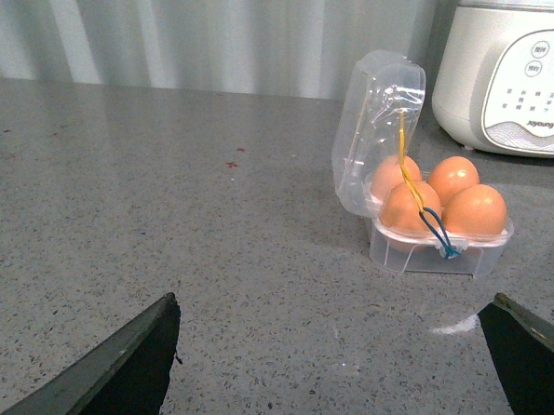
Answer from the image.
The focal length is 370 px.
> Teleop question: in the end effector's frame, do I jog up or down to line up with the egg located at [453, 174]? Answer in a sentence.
To aim directly at the egg located at [453, 174], the end effector must shift, in its own frame, down.
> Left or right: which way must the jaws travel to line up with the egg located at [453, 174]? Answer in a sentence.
The side of the gripper that the egg located at [453, 174] is on is the right.
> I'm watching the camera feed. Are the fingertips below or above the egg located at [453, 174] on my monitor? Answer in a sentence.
The fingertips appear below the egg located at [453, 174] in the photo.
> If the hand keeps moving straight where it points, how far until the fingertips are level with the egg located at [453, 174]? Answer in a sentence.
Along the gripper's pointing direction, the egg located at [453, 174] lies ahead of the fingertips by 19.5 cm.
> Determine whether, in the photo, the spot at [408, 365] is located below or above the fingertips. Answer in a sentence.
In the photo, the spot at [408, 365] is below the fingertips.
